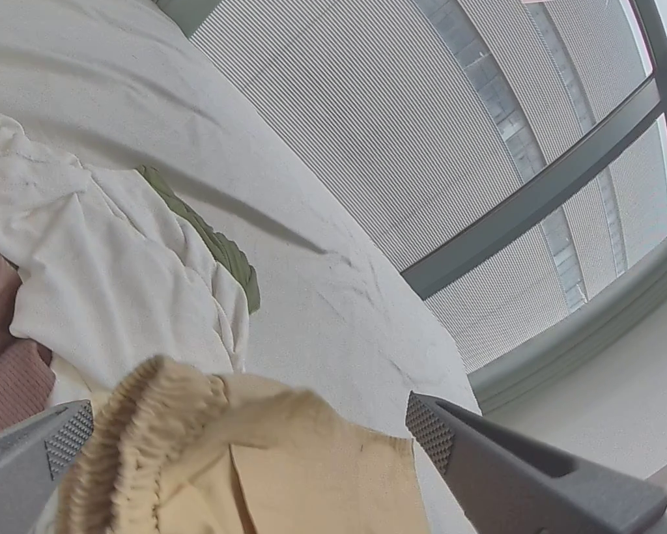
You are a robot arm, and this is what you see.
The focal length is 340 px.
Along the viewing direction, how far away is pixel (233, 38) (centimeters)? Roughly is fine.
93
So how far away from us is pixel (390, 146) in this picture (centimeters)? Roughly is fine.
127
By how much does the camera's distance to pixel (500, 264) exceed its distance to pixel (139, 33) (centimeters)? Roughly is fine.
113
